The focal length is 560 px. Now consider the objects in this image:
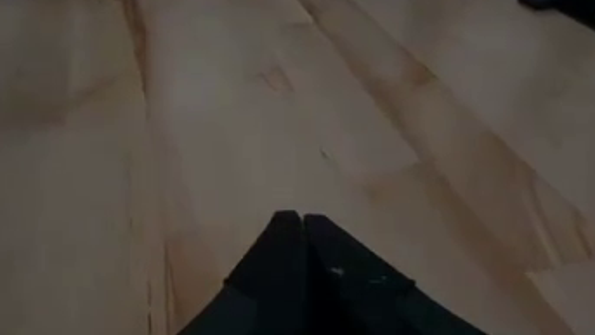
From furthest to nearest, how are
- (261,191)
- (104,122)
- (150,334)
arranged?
(104,122), (261,191), (150,334)

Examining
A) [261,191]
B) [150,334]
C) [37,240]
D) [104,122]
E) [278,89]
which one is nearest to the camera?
[150,334]

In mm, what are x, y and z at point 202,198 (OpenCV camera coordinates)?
(-45, 14, 262)

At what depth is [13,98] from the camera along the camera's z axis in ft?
1.081

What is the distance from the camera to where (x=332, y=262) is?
0.084 m

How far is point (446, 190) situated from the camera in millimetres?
271

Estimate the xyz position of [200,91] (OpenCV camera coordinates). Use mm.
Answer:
(-60, -47, 341)

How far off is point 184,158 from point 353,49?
6.34 inches

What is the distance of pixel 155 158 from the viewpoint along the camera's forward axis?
284mm

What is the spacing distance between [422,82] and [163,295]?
0.216 meters

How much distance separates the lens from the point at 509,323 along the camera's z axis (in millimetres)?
211

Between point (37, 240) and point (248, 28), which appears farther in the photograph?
point (248, 28)

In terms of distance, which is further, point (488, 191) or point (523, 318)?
point (488, 191)

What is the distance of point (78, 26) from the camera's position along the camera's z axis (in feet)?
1.365

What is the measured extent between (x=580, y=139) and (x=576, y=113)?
0.028 meters

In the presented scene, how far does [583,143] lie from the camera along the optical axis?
0.305m

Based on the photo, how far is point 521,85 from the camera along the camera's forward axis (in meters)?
0.352

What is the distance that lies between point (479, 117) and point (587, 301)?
13.0cm

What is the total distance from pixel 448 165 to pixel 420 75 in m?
0.096

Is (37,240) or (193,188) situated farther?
(193,188)

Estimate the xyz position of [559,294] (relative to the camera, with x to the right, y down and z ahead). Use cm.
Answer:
(10.0, 4.8, 22.3)

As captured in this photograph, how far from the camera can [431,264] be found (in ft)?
0.764

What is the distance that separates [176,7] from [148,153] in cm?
20.1
